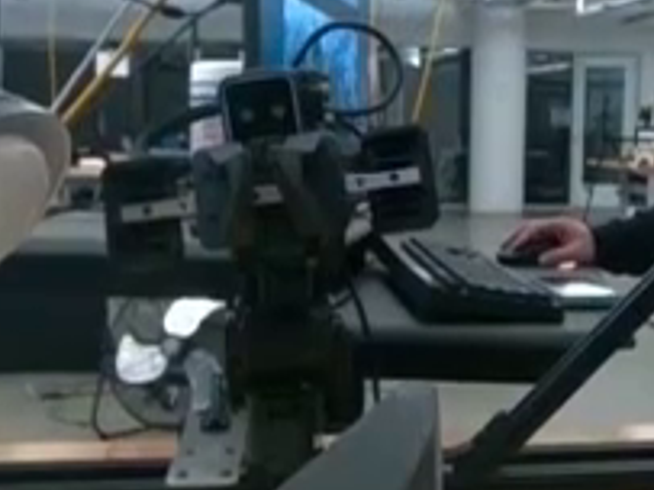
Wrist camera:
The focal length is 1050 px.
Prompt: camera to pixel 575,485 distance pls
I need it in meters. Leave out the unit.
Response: 0.6

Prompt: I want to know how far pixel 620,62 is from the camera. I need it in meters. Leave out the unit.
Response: 4.1

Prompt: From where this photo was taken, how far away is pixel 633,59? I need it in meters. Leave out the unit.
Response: 4.1

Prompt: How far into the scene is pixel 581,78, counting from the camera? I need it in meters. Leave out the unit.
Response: 4.0

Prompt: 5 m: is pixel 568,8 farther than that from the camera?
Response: no

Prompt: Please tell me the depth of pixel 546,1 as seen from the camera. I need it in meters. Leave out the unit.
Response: 4.2

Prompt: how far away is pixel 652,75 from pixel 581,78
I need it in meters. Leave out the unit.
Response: 0.3

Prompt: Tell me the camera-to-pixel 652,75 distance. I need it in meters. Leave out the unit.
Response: 4.1

